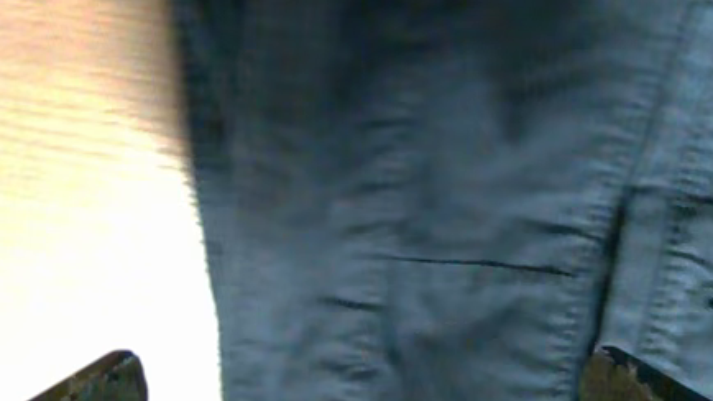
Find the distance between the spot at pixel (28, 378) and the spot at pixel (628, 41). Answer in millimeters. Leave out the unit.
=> 206
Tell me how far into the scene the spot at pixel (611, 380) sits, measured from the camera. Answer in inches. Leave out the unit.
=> 3.3
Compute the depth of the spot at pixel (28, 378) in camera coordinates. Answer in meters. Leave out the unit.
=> 0.169
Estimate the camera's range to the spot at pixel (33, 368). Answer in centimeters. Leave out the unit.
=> 16.8
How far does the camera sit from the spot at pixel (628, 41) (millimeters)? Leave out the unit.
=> 145
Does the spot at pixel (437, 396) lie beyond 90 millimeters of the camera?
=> Yep
